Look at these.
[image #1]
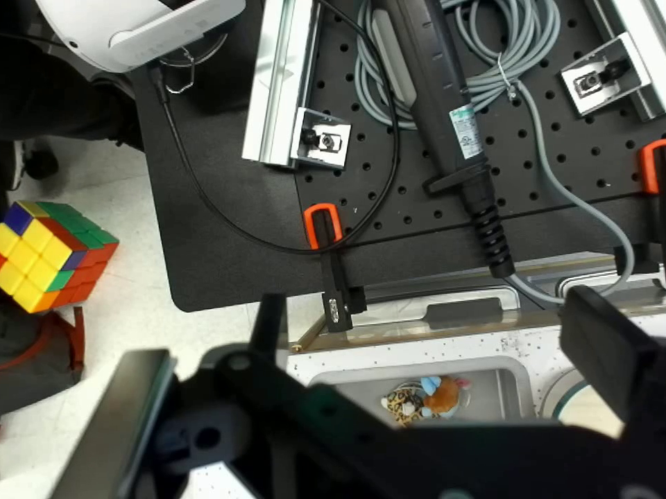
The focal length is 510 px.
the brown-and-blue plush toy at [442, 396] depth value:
24.6 inches
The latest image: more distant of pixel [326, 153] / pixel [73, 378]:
Pixel [73, 378]
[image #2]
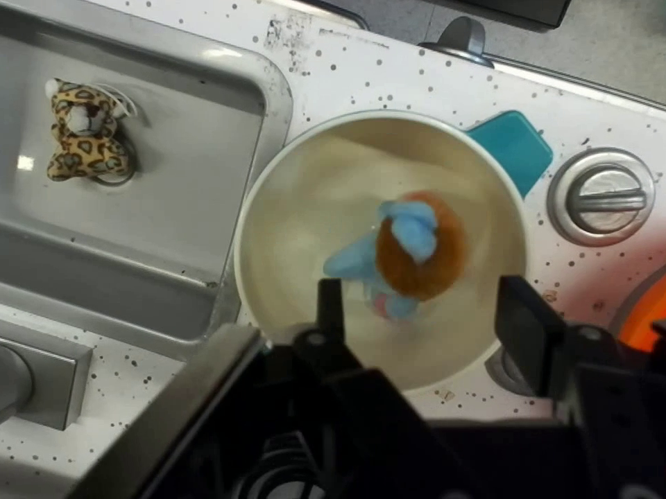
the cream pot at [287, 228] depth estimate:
10.1 inches
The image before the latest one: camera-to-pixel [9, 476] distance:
58.9 inches
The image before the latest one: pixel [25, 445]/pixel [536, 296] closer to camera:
Pixel [536, 296]
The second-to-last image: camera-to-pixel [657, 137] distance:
15.8 inches
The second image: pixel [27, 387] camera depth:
12.1 inches
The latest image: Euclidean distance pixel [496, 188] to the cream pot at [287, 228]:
4.0 inches
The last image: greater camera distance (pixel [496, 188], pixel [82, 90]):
Pixel [82, 90]
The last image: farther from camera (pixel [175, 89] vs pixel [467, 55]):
Pixel [175, 89]
